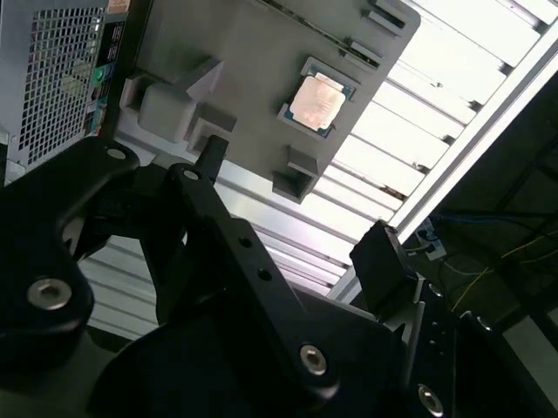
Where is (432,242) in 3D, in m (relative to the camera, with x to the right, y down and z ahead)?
(0.605, 0.138, 1.347)

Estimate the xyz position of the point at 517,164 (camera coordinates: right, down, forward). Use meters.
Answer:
(0.851, -0.153, 1.212)

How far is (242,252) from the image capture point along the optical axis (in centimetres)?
7.9

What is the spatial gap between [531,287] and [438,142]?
1.547m

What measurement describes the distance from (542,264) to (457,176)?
4.688 feet

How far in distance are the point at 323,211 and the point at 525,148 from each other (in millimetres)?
1135

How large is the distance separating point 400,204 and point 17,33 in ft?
1.210

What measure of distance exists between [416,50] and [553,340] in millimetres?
1278

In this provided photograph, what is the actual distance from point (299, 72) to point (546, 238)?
148.6cm

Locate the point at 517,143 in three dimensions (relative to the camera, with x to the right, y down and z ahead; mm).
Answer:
(826, -221, 1176)

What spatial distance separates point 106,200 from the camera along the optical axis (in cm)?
9.0

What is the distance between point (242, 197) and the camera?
405 mm

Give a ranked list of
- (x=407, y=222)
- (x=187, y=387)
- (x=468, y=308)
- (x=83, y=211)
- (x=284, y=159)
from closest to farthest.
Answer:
(x=187, y=387) < (x=83, y=211) < (x=284, y=159) < (x=407, y=222) < (x=468, y=308)

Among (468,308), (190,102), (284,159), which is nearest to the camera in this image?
(190,102)

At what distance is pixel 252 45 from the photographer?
0.314 metres

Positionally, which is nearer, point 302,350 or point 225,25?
point 302,350

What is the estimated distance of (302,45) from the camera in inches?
12.29

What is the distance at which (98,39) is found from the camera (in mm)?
268

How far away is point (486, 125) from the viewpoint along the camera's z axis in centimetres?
34.9

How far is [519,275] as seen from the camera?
4.766 feet

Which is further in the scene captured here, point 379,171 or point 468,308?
point 468,308

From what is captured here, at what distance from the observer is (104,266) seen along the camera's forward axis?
18.52 inches

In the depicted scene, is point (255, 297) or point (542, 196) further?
point (542, 196)
